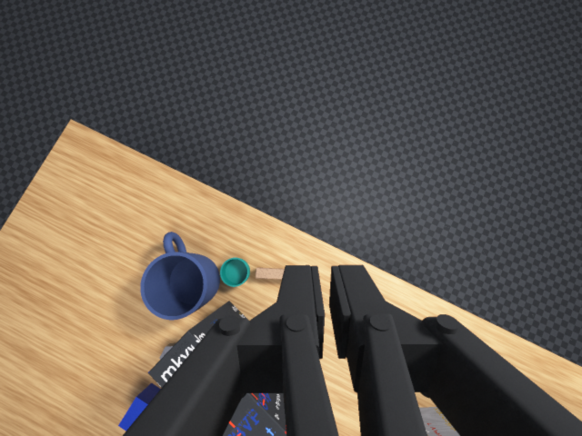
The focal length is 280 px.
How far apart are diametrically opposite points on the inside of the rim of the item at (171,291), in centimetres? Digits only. 6.5
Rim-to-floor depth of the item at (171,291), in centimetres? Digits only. 6.2
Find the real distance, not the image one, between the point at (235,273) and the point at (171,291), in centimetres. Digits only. 8.7
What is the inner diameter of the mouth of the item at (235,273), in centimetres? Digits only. 3.2
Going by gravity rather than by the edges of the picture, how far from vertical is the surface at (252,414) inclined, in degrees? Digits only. 90
